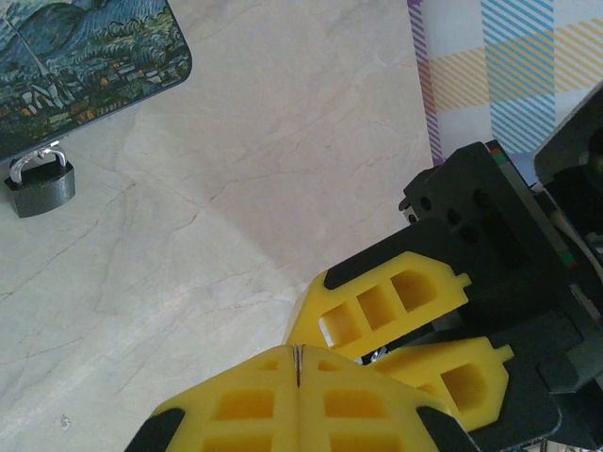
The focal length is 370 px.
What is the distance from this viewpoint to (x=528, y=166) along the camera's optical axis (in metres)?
0.611

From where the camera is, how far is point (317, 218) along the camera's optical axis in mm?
409

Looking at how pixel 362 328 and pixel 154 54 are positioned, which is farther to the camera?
pixel 154 54

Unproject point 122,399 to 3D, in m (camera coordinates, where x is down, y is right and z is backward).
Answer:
(0.122, -0.123, -0.260)

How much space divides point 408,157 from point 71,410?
1.657 feet

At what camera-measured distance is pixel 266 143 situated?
1.132 feet

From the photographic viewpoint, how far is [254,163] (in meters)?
0.336

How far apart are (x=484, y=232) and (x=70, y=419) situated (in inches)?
10.51

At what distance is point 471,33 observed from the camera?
566 millimetres

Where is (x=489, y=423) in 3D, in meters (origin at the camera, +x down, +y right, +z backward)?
(0.050, 0.049, -0.093)

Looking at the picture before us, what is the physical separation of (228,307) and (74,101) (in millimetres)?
210

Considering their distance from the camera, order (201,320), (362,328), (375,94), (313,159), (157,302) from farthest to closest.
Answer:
(375,94)
(313,159)
(201,320)
(157,302)
(362,328)

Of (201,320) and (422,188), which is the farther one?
(201,320)

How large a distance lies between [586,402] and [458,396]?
0.171ft

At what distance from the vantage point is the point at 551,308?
0.099 m

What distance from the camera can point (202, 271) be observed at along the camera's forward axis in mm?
303

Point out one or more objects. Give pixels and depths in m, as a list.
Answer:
- key [297,365]: 0.078 m
- padlock [40,185]: 0.191 m

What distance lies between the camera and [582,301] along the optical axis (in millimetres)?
103
